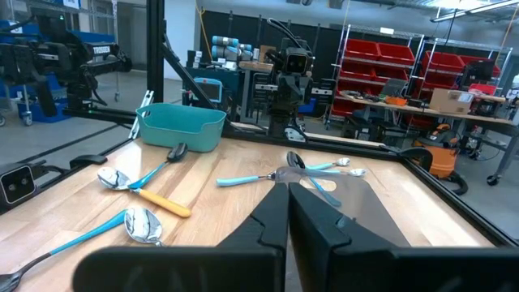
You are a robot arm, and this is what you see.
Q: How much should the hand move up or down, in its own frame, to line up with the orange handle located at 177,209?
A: Move the gripper 17.0 cm down.
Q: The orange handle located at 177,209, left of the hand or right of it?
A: Should be left.
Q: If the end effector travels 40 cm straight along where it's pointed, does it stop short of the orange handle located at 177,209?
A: No.
